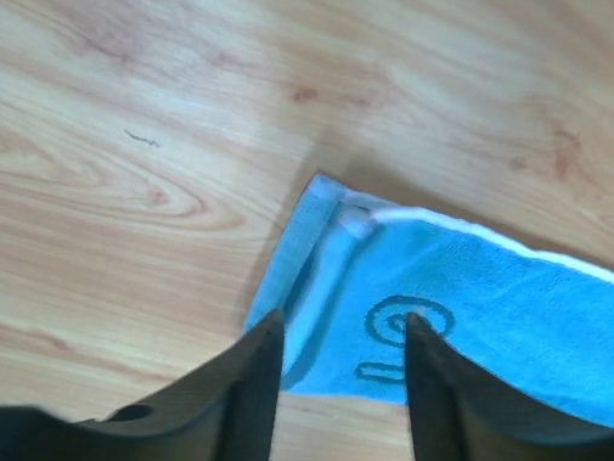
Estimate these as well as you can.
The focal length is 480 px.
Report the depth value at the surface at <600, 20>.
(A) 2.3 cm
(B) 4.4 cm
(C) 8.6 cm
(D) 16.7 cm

(D) 16.7 cm

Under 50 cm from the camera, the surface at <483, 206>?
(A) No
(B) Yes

(B) Yes

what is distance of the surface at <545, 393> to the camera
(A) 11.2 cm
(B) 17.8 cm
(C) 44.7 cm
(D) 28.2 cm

(D) 28.2 cm

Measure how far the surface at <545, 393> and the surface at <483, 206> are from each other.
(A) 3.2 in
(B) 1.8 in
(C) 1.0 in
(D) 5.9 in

(D) 5.9 in

